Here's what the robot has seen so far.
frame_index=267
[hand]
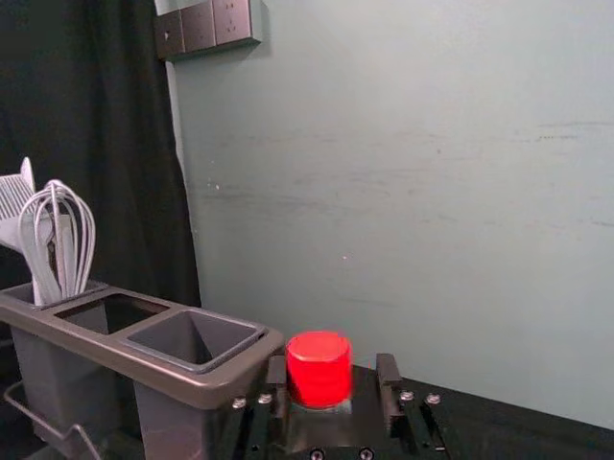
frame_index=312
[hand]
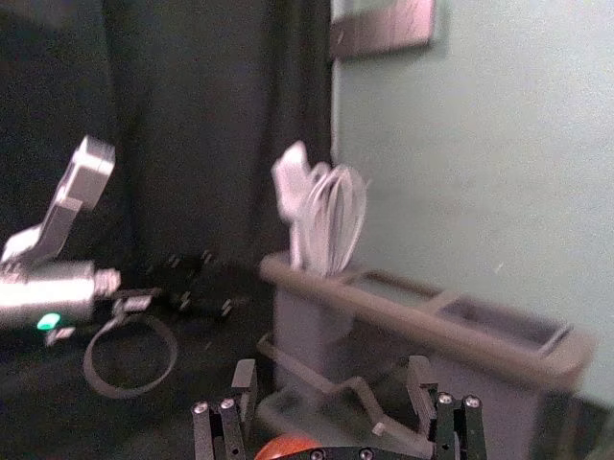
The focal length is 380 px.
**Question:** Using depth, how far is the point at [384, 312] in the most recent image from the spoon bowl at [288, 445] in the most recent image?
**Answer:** Roughly 146 millimetres.

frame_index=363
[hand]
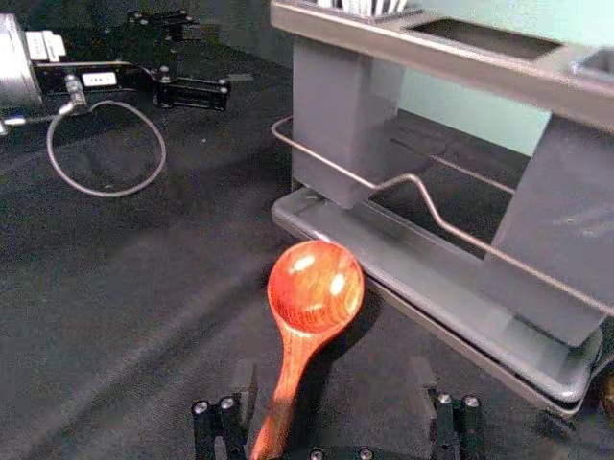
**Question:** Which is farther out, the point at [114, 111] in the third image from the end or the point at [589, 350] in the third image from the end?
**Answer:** The point at [114, 111] in the third image from the end.

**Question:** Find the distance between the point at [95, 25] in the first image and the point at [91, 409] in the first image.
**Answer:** Roughly 786 millimetres.

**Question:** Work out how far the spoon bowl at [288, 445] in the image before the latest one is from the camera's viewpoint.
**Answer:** Roughly 299 millimetres.

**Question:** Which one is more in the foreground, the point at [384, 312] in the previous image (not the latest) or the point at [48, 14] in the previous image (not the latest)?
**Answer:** The point at [384, 312] in the previous image (not the latest).

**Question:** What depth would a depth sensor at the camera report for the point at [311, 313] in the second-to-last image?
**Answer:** Roughly 309 millimetres.

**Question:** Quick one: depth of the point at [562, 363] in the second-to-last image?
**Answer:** Roughly 182 millimetres.

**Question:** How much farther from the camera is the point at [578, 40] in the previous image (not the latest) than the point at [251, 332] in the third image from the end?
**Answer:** 393 millimetres.

